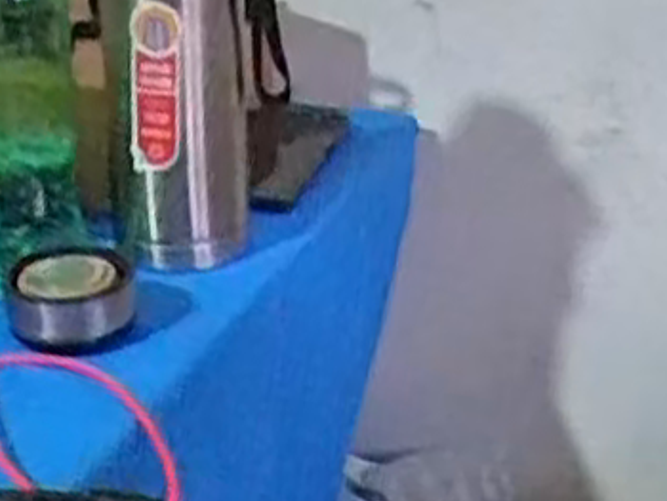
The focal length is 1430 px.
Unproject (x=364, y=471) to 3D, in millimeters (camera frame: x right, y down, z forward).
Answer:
(23, 161, 1048)

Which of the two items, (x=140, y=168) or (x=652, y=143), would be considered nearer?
(x=140, y=168)

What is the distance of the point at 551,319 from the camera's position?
1094 mm

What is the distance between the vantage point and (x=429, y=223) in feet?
3.431

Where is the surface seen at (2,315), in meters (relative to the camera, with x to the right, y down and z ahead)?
(-0.171, 0.033, 0.730)

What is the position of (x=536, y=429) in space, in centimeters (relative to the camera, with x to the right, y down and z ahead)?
(15.8, 14.1, 114.2)

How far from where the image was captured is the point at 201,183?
2.611 feet

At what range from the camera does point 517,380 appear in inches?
44.08

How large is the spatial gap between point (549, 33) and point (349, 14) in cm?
19.0

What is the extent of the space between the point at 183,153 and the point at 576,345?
1.446 feet

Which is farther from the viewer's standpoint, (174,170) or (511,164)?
(511,164)

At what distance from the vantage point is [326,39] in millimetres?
1014

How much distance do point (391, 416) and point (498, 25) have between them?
30.9cm

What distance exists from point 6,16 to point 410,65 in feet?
1.466

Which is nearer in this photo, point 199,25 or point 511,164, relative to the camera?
point 199,25

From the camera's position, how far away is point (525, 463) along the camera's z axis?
3.781 ft

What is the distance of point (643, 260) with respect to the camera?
1060 mm

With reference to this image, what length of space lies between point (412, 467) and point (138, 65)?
0.431m

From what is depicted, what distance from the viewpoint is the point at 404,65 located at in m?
1.123

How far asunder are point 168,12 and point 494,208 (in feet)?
1.206

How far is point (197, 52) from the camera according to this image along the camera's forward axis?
771 mm
